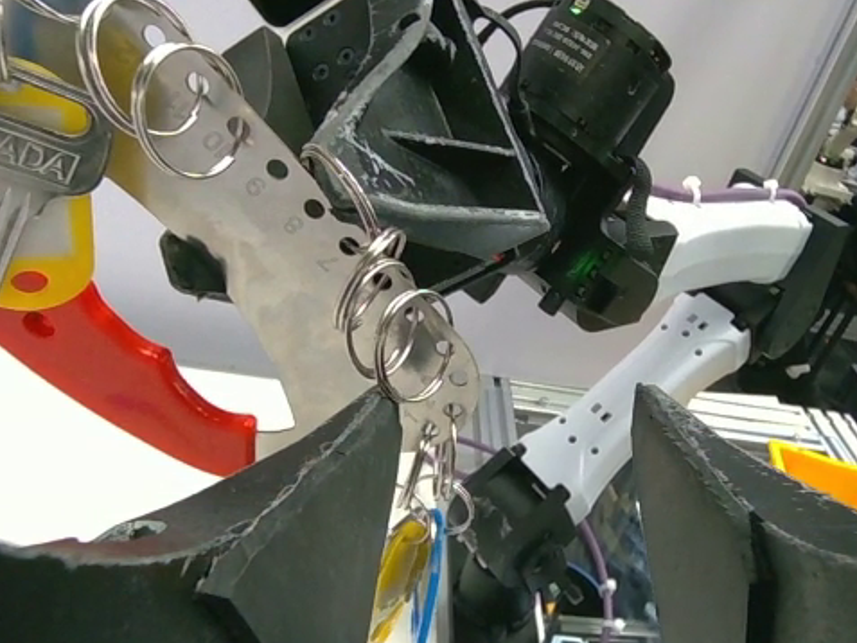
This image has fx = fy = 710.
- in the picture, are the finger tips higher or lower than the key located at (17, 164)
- Lower.
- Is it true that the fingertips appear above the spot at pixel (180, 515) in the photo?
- Yes.
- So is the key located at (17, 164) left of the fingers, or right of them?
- Left.
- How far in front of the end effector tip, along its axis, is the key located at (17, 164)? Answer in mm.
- About 9mm.
